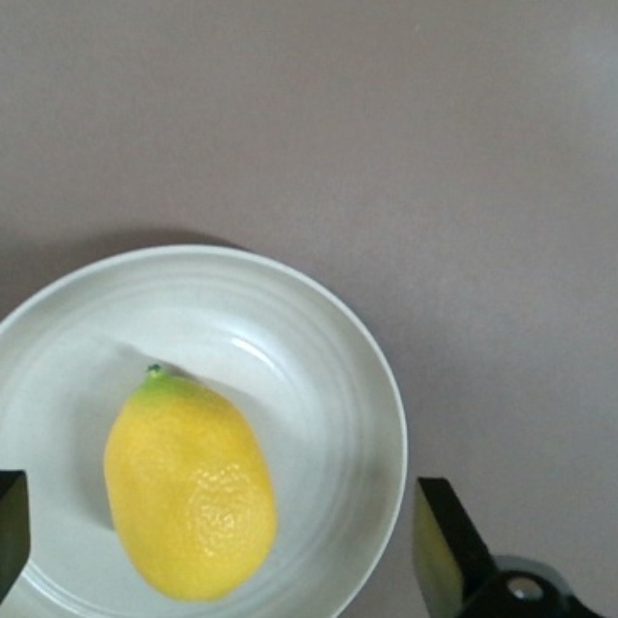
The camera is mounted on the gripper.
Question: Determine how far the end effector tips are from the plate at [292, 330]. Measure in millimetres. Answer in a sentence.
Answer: The Euclidean distance from the gripper fingertips to the plate at [292, 330] is 123 mm.

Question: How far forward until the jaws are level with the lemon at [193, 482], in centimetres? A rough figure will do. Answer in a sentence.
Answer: For the fingertips to be even with the lemon at [193, 482], the arm must advance 6 cm.

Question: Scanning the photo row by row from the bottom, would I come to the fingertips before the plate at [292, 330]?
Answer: Yes.

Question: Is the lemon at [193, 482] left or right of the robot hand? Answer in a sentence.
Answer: Measured against the claw, the lemon at [193, 482] lies left.

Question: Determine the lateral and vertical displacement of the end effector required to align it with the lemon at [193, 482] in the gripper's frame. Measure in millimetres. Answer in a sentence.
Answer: Aligning the claw with the lemon at [193, 482] in the gripper's own frame takes 14 mm left and 20 mm down.

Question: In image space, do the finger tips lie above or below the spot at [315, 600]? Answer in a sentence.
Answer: The finger tips appear above the spot at [315, 600] in the camera image.

